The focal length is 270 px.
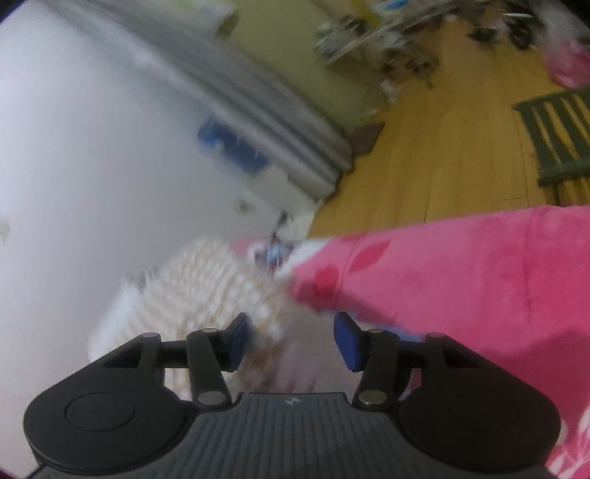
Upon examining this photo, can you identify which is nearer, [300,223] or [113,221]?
[113,221]

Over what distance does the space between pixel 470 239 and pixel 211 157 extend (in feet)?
4.090

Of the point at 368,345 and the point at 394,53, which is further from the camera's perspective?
the point at 394,53

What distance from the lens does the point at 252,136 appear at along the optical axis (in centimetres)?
112.4

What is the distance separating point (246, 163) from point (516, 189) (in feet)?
3.761

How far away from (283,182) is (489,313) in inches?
47.56

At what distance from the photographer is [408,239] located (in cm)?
28.9

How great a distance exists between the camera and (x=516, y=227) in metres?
0.192

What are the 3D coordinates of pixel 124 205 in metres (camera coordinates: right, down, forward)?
(-0.735, -0.205, 1.024)

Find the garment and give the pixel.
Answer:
(207, 280)

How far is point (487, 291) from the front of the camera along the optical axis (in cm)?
19.1

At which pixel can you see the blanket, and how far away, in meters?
(479,276), 0.203 meters

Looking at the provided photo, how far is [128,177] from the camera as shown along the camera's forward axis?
1.026 m

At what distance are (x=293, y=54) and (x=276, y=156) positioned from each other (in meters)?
0.584

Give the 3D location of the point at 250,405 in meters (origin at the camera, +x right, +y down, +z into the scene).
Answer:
(-0.011, 0.037, 0.059)

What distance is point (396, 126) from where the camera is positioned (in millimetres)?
1236

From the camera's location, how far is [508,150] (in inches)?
27.15

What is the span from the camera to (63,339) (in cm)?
84.8

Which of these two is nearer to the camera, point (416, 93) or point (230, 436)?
point (230, 436)
